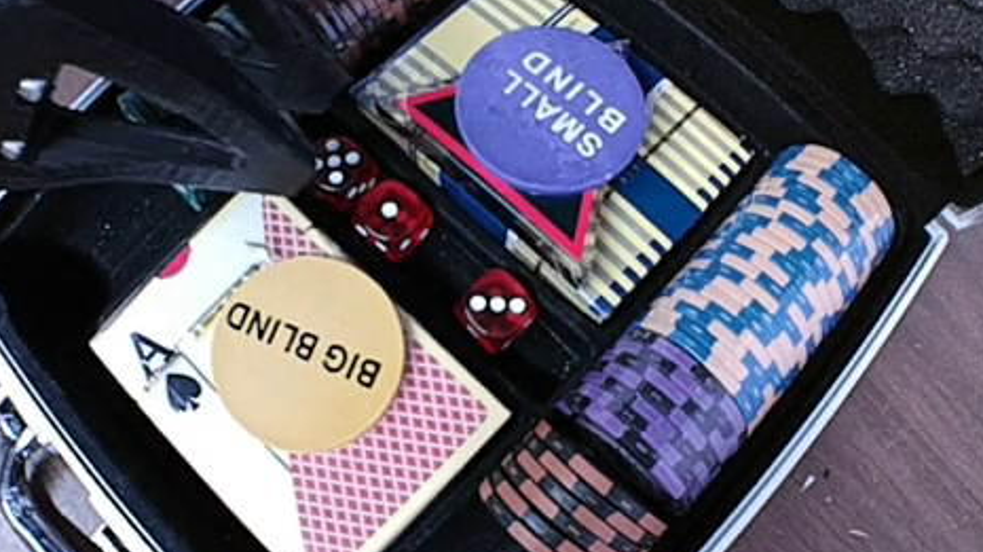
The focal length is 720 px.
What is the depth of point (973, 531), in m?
0.180
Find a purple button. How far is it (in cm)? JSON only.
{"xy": [552, 115], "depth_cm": 16.4}
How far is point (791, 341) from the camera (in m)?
0.151
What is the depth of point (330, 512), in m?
0.163
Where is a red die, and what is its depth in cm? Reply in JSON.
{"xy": [497, 309], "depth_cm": 17.5}
